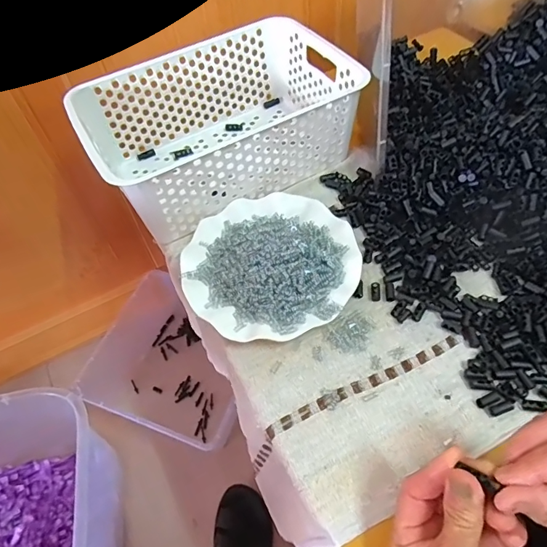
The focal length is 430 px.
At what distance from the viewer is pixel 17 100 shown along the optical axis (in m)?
0.58

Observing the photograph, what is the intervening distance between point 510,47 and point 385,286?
364 millimetres

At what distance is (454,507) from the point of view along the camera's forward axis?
26.6 centimetres

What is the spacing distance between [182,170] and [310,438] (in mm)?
277

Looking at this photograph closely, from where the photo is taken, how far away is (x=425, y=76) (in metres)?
0.54

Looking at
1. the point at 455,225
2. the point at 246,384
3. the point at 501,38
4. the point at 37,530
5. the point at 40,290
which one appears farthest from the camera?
the point at 40,290

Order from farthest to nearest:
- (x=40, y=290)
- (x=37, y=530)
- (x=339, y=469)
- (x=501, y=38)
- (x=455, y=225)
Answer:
(x=40, y=290), (x=37, y=530), (x=501, y=38), (x=455, y=225), (x=339, y=469)

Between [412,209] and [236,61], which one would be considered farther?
[236,61]

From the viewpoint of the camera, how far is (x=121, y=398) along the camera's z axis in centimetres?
89.9

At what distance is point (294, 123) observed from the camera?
18.09 inches

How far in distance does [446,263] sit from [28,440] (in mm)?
785

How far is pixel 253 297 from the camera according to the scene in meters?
0.42

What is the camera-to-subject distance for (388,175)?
48.1 centimetres

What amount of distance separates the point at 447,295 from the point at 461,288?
24mm

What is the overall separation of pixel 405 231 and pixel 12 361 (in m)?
0.89

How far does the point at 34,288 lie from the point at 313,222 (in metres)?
0.59

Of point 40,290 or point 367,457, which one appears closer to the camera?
point 367,457

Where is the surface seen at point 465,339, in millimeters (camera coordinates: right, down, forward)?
(181, 62, 408)

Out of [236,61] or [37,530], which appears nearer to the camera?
[236,61]

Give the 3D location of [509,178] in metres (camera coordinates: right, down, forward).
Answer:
(0.249, -0.101, 0.459)

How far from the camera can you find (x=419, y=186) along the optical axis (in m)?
0.48

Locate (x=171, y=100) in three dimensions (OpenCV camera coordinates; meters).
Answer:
(-0.135, -0.229, 0.574)

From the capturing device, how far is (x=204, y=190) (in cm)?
47.1
